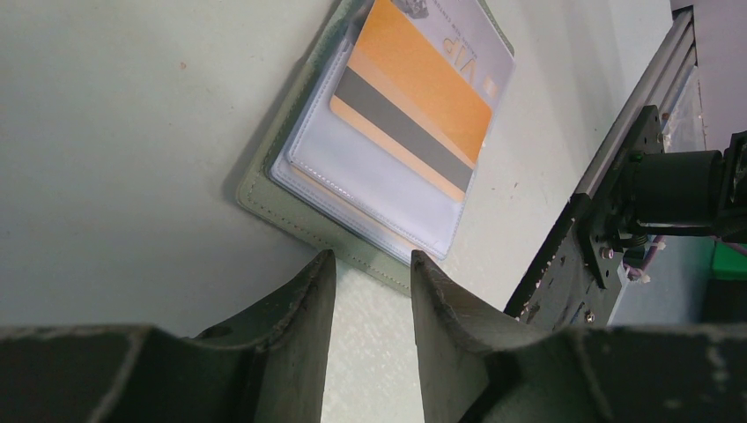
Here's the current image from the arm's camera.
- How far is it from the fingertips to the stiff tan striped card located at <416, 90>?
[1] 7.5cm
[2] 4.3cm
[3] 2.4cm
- 1
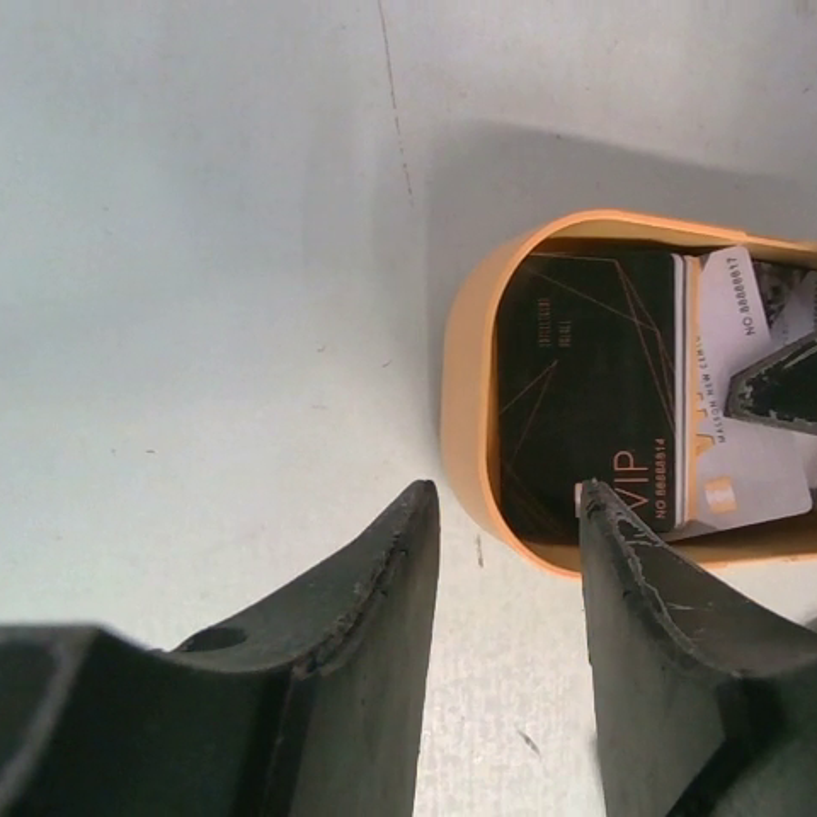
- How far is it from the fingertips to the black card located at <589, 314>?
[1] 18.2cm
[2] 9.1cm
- 2
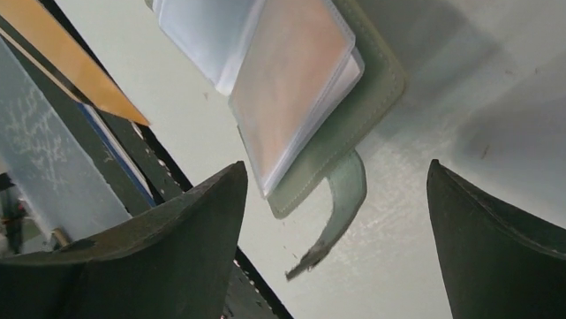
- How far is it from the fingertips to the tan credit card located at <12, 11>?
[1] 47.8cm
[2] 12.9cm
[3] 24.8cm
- 2
